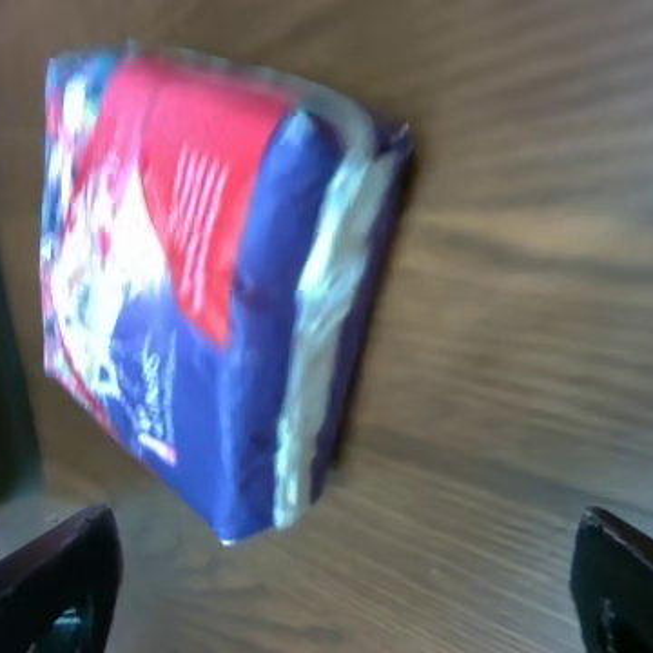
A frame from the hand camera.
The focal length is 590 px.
left or right from the fingertips to the crinkled blue-and-red packet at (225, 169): left
the crinkled blue-and-red packet vertical displacement from gripper boresight, wrist camera (cm): 4.6 up
